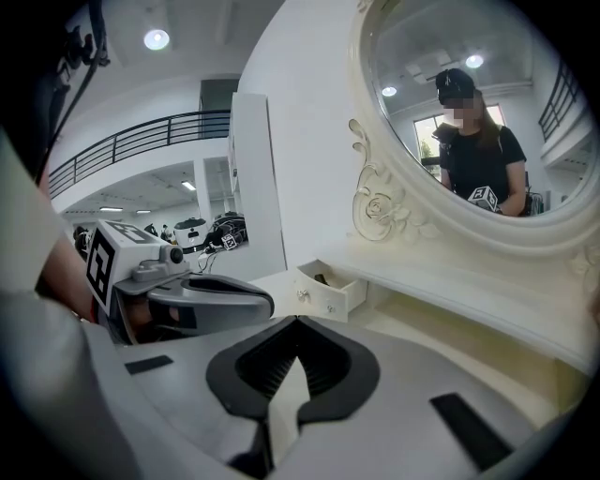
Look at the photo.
Operator: How far does the point at (182, 151) lie from the point of view of this shot?
(a) 209.6 centimeters
(b) 304.7 centimeters
Robot: a
Operator: What's the depth of the point at (379, 322) in this frame?
(a) 9.9 centimeters
(b) 21.5 centimeters
Robot: b
Operator: Report the depth value at the point at (218, 181).
(a) 525.6 centimeters
(b) 204.3 centimeters
(c) 843.1 centimeters
(d) 327.6 centimeters
Robot: d
Operator: Please report the distance between the lens and the point at (173, 305).
(a) 7.9 centimeters
(b) 4.0 centimeters
(c) 15.5 centimeters
Robot: a
Operator: Can you measure the point at (212, 127) to the point at (185, 317)?
(a) 397.9 centimeters
(b) 187.0 centimeters
Robot: a
Operator: How far off is the point at (212, 127) from whoever took this picture?
(a) 90.2 centimeters
(b) 145.3 centimeters
(c) 233.8 centimeters
(d) 56.1 centimeters
Robot: c
Operator: Say the depth of the point at (185, 317).
(a) 8.2 centimeters
(b) 5.0 centimeters
Robot: a
Operator: Tell me how far into the scene the point at (241, 319) sits, measured from the camera.
(a) 10.1 centimeters
(b) 17.1 centimeters
Robot: a
